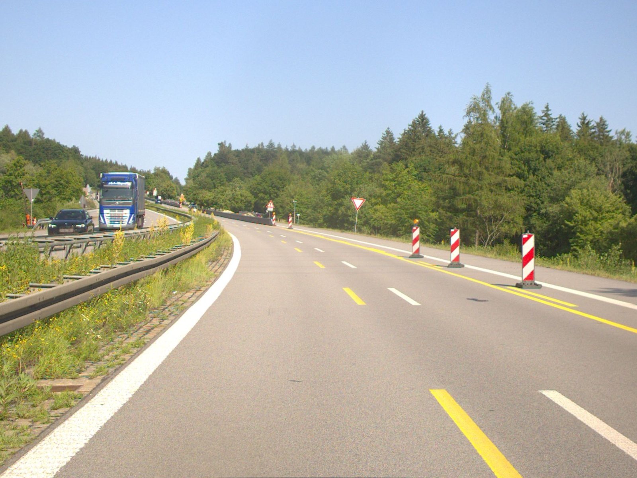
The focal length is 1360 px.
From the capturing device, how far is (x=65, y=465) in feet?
28.2

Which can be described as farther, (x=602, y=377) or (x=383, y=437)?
(x=602, y=377)

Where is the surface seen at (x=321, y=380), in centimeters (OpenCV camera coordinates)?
(3, 135, 1316)

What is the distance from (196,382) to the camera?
41.9 feet

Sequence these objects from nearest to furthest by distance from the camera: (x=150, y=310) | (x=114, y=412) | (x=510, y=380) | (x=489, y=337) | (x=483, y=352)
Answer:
(x=114, y=412) < (x=510, y=380) < (x=483, y=352) < (x=489, y=337) < (x=150, y=310)

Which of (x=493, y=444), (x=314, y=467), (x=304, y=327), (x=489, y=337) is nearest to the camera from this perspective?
(x=314, y=467)

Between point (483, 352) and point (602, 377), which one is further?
point (483, 352)

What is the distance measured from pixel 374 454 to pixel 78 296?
701cm

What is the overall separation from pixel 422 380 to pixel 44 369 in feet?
11.9

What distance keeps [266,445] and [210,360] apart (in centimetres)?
563

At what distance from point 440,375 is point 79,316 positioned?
14.6 feet

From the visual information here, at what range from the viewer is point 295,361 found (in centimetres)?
1486

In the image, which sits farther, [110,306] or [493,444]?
[110,306]

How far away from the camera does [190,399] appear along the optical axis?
38.6ft

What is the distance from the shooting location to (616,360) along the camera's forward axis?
49.1 ft

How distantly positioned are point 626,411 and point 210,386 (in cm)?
383

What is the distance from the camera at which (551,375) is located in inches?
533

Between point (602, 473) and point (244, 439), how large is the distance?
2.57 meters

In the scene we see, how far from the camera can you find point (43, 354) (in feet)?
41.7

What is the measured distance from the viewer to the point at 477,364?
1459cm

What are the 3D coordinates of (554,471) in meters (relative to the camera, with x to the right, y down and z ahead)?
(1.46, 1.42, 8.43)

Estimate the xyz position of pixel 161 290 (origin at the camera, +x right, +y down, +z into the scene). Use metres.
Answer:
(-2.62, 0.86, 22.64)

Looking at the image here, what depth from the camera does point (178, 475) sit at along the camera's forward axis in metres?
8.25
